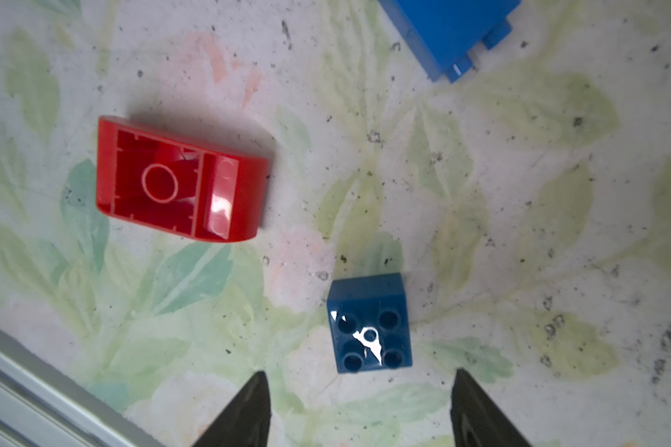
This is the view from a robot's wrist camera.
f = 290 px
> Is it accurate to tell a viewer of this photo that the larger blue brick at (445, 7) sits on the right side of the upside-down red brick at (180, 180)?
Yes
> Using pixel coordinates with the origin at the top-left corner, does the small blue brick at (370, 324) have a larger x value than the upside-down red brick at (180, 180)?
Yes
